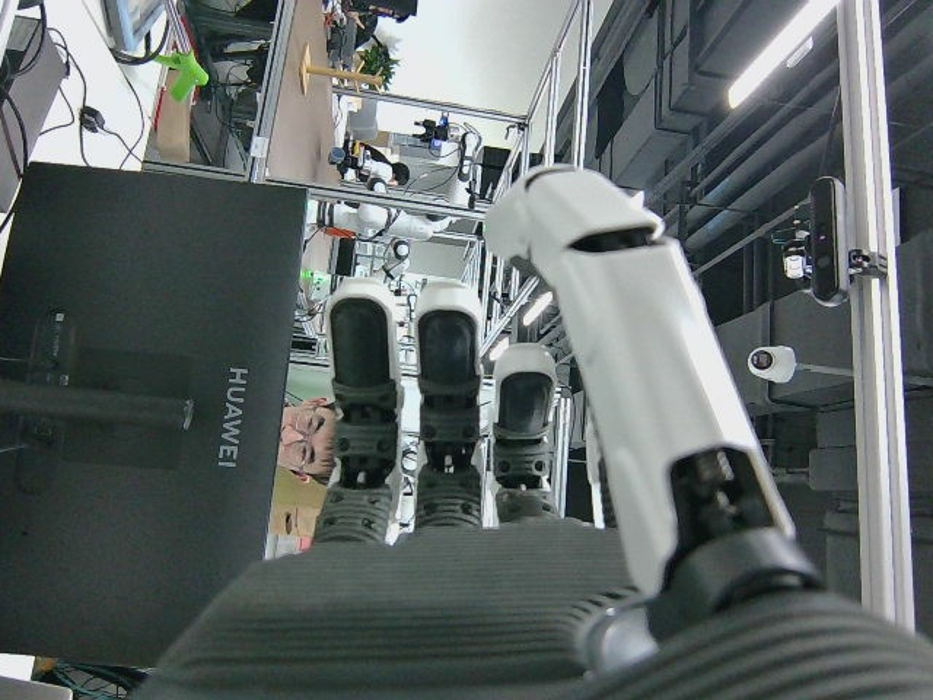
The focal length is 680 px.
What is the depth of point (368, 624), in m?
0.116
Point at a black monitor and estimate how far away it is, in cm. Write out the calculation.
Pixel: (147, 283)
Endpoints: (106, 660), (160, 173)
Span in pixels = √((160 − 106)² + (660 − 173)²) = 490 px
Actual span ≈ 52.5 cm
Distance from the camera = focal length × actual span / span in pixels = 680 × 52.5 / 490 = 72.9 cm
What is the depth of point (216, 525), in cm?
71.6
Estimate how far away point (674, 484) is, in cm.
9.6
